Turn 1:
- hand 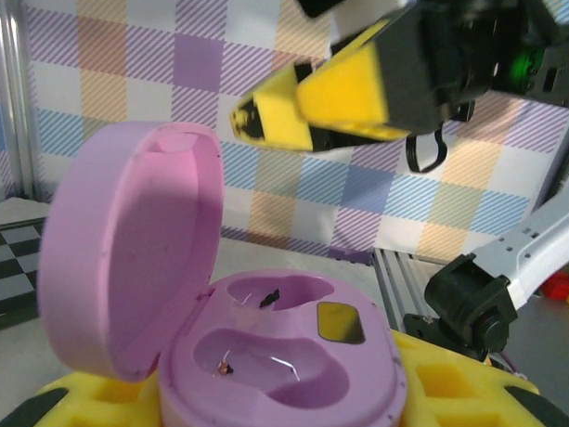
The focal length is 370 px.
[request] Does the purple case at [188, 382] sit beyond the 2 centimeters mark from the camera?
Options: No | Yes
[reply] Yes
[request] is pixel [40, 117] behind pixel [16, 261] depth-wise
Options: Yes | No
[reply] Yes
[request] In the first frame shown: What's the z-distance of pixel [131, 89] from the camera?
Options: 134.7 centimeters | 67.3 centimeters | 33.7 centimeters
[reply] 67.3 centimeters
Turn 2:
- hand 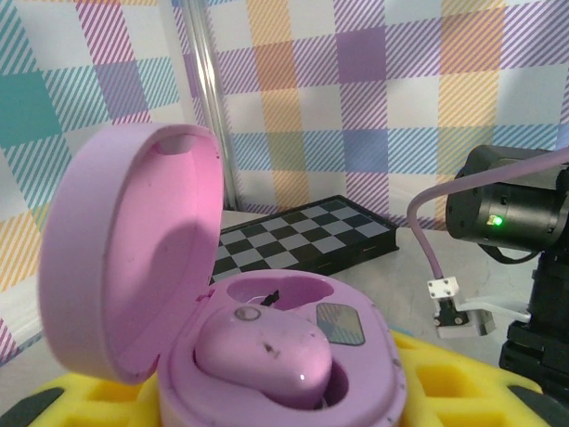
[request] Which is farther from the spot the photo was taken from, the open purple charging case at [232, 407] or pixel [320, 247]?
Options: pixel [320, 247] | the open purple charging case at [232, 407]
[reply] pixel [320, 247]
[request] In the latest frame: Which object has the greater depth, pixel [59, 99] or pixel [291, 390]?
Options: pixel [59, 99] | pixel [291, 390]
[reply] pixel [59, 99]
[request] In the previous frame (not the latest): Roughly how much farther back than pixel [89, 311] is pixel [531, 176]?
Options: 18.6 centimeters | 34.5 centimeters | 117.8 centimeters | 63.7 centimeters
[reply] 63.7 centimeters
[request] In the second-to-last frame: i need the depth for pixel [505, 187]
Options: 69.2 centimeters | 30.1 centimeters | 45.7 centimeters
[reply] 69.2 centimeters
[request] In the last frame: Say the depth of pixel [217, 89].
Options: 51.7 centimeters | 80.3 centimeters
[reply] 80.3 centimeters
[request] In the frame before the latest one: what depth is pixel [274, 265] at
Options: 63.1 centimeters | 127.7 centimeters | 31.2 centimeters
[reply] 63.1 centimeters
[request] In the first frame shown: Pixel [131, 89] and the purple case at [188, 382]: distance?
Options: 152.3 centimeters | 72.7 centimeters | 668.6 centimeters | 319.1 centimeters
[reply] 72.7 centimeters
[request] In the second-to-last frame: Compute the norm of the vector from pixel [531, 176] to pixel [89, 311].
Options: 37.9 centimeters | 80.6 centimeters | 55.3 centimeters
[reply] 80.6 centimeters
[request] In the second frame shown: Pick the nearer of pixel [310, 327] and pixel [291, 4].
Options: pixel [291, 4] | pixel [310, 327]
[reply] pixel [310, 327]
